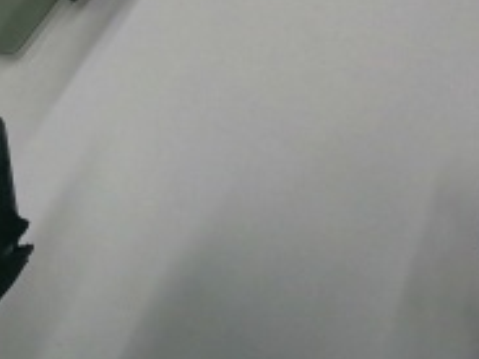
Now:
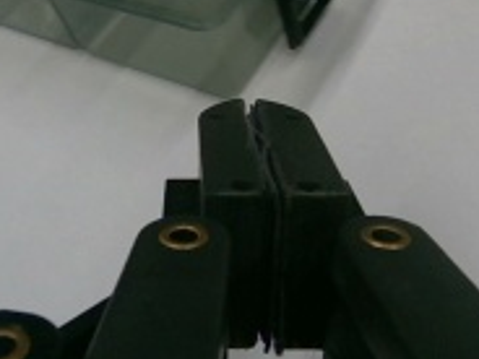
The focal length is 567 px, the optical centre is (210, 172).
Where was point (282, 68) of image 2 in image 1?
[68, 21]
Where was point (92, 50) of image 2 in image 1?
out of view
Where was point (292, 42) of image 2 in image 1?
out of view
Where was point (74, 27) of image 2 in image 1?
out of view
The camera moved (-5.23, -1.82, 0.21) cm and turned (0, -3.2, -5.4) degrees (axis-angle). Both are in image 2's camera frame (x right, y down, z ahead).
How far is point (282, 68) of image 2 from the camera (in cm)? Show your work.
In image 1: (68, 21)
Lens distortion: small
With the camera's turn undone = (68, 21) rotated by (0, 3.2, 5.4) degrees = (116, 12)
Shift in x = 116 − 282 = -166 px
Pixels from centre = 116 − 210 = -94 px
Depth = (focal length × move right − pixels from centre × move ahead) / shift = (567 × (-5.23) − (-94) × 0.21) / (-166) = (-2965.41 − (-19.74)) / (-166) = -2945.67 / (-166) = 17.7 cm
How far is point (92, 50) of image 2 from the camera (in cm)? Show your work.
In image 1: out of view, so can't triangulate
Depth by eye ≈ 19.4 cm
